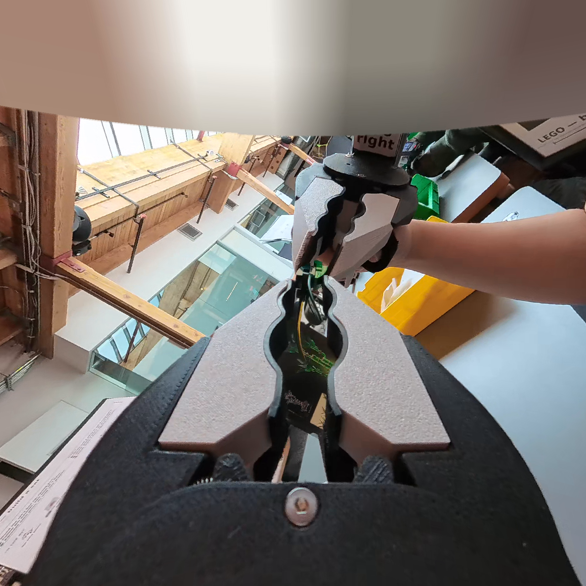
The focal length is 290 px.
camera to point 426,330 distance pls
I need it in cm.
Close to 60.5 centimetres.
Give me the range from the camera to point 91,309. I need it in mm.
Somewhere near 4436 millimetres.
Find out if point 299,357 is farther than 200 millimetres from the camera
yes
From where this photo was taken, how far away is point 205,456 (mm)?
Roughly 62 millimetres from the viewpoint.
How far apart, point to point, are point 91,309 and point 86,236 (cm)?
Just about 155.9 centimetres.
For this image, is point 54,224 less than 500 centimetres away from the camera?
yes
